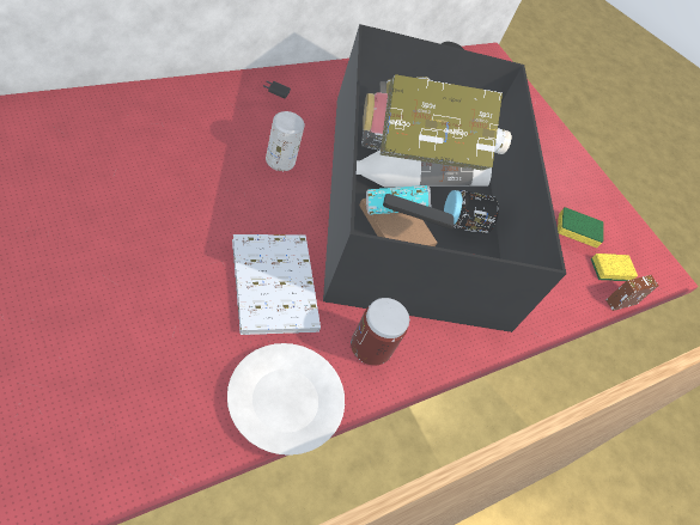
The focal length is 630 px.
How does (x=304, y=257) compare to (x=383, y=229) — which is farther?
(x=383, y=229)

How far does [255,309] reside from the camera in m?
1.168

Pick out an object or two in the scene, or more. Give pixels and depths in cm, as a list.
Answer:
- jar (473, 211): 136.7 cm
- box (440, 123): 125.2 cm
- can (284, 140): 132.3 cm

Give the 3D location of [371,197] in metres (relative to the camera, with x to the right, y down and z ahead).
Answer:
(0.045, -0.134, 1.317)

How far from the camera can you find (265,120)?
1482 millimetres

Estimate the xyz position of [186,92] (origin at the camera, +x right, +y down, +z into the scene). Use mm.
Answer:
(-379, -393, 1470)

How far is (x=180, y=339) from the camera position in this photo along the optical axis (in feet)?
3.663

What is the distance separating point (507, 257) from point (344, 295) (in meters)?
0.396

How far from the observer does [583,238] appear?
1.495 meters

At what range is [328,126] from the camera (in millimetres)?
1524

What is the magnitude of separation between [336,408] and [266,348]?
0.164m

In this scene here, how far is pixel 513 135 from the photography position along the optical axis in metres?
1.456

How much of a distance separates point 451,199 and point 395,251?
35.6cm

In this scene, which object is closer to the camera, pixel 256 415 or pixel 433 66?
pixel 256 415

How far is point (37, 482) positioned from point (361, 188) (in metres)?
0.851

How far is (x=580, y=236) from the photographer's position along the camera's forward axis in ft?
4.893

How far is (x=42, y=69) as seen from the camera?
132.7cm

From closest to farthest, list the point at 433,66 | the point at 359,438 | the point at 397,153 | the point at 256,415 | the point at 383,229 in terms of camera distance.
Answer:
1. the point at 256,415
2. the point at 397,153
3. the point at 383,229
4. the point at 433,66
5. the point at 359,438
